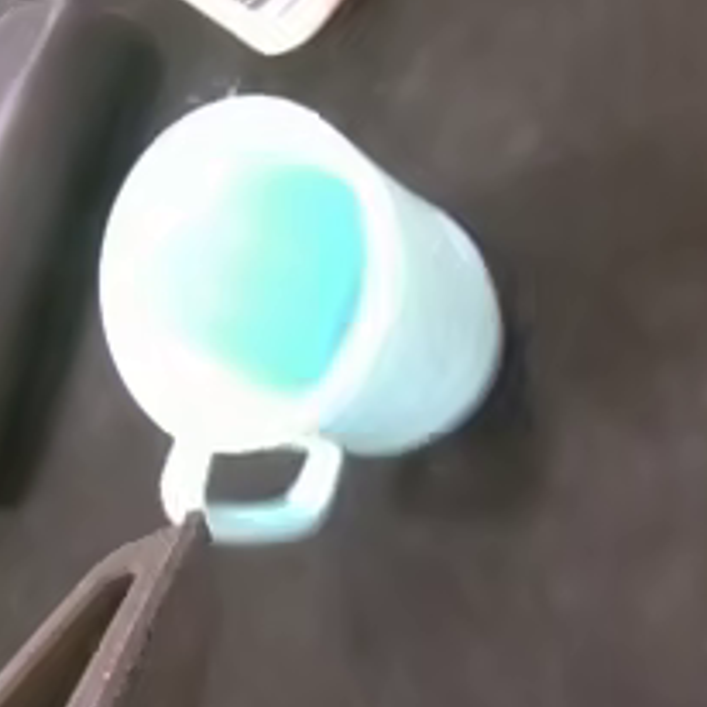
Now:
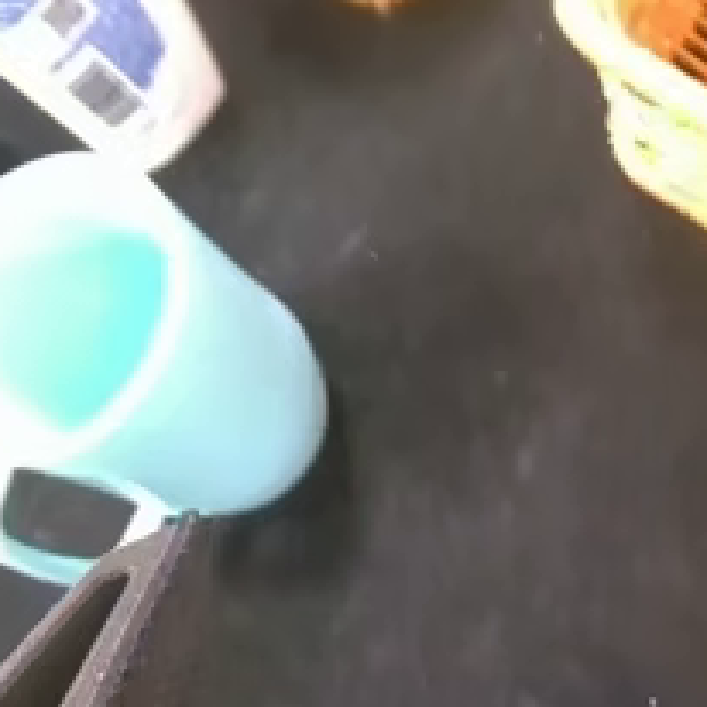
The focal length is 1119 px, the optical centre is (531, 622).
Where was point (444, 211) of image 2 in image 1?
[627, 101]
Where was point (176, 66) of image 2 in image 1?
out of view
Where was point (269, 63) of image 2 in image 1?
out of view
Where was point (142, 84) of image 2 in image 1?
out of view
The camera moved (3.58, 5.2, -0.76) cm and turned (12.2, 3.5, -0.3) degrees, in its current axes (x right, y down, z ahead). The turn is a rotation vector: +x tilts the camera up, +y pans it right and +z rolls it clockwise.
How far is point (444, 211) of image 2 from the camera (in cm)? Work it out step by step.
In image 1: (627, 101)
Lens distortion: small
Corrected for the turn = (627, 101) rotated by (-12.2, -3.5, 0.3) degrees = (556, 370)
Disparity in y = 370 - 211 = 159 px
Pixels from centre = 370 - 622 = -252 px
Depth = (focal length × move down - pixels from centre × move ahead) / disparity = (1119 × 5.2 - (-252) × (-0.76)) / 159 = (5818.8 - 191.52) / 159 = 5627.28 / 159 = 35.4 cm
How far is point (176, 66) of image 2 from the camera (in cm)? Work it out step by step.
In image 1: out of view, so can't triangulate
Depth ≈ 36.1 cm
